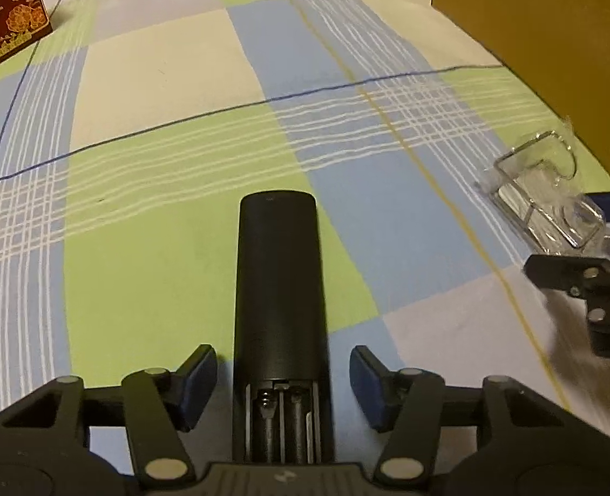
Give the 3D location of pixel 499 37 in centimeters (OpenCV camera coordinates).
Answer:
(18.2, -19.5, 30.5)

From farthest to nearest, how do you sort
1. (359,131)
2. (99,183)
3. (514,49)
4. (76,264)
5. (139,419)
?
(514,49) → (359,131) → (99,183) → (76,264) → (139,419)

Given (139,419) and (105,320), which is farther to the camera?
(105,320)

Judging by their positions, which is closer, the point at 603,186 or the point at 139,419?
the point at 139,419

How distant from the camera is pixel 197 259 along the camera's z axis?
0.645ft

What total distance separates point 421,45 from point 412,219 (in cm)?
20.6

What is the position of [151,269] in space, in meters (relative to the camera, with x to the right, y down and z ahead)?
(-0.077, 0.011, 0.193)

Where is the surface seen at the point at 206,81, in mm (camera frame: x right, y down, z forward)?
(-73, -126, 280)

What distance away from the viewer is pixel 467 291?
18.9cm

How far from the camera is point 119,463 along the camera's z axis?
137mm

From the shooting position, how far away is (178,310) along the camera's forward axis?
18.1 cm

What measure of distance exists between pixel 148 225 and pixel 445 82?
0.805 ft

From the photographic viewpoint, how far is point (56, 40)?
336 mm

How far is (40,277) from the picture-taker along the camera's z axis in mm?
187

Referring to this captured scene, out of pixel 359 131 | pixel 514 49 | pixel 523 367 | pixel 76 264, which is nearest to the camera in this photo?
pixel 523 367

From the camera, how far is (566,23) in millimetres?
225

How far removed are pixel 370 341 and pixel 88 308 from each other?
138mm

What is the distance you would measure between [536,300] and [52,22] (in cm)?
55.7

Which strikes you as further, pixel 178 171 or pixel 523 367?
pixel 178 171

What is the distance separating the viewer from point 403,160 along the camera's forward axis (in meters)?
0.239

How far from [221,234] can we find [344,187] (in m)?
0.073

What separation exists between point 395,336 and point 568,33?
26.6 cm

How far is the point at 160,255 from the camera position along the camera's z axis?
19.7cm
